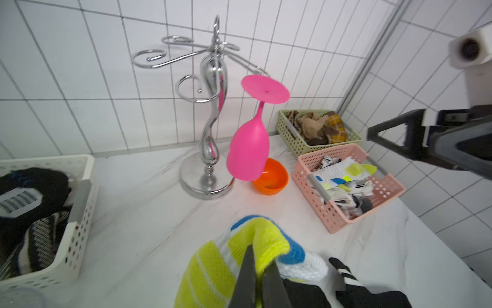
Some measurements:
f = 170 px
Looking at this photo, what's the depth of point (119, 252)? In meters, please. about 0.317 meters
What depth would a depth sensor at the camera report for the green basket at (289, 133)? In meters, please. about 0.631 meters
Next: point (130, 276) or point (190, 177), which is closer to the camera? point (130, 276)
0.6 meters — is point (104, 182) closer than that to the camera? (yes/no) yes
